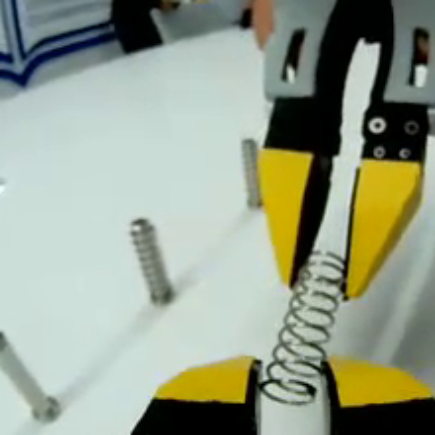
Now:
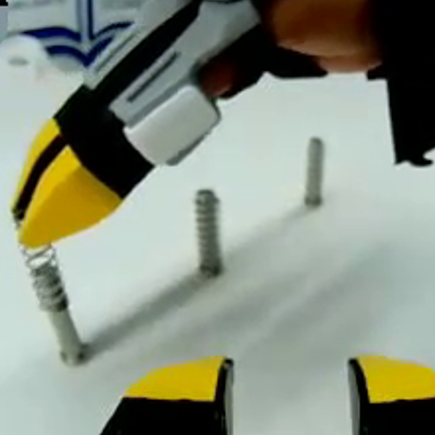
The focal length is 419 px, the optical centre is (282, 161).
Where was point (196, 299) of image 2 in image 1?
[154, 329]
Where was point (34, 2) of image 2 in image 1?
out of view
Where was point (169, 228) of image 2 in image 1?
[111, 265]
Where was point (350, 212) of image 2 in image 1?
hidden
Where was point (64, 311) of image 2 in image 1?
[25, 372]
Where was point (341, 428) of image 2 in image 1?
out of view
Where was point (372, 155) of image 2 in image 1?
hidden
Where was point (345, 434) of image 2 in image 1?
out of view
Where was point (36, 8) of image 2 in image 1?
out of view
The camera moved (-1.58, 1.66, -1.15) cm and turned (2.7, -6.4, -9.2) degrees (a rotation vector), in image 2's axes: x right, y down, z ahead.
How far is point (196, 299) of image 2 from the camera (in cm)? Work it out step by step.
Match in image 1: (154, 329)
Lens distortion: too large to triangulate
Estimated depth ≈ 24.1 cm
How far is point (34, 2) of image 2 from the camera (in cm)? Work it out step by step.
Match in image 1: out of view, so can't triangulate
Estimated depth ≈ 182.0 cm
